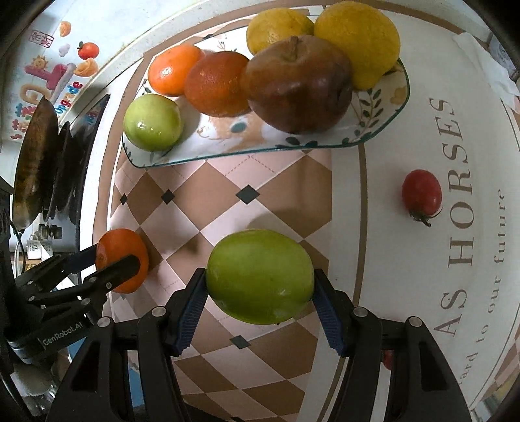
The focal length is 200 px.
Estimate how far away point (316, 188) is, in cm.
13.1
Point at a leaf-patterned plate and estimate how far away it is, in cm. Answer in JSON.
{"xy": [206, 137], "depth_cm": 15.3}
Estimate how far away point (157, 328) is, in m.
0.06
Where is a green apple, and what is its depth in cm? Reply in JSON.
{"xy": [259, 273], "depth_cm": 8.9}
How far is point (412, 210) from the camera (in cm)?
9.5
